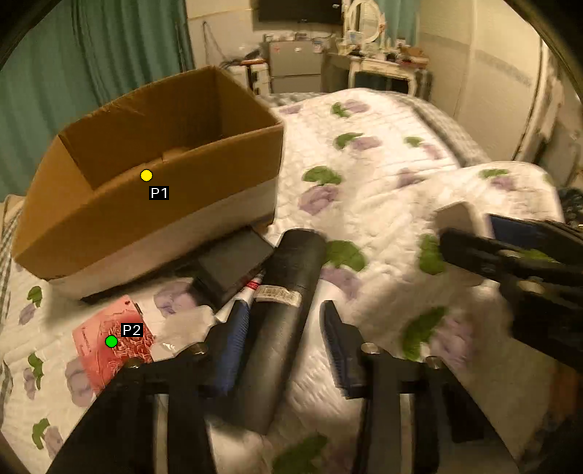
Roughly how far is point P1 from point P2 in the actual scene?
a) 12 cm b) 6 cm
a
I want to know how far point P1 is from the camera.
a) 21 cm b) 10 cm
b
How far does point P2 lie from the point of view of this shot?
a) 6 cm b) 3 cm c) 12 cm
c
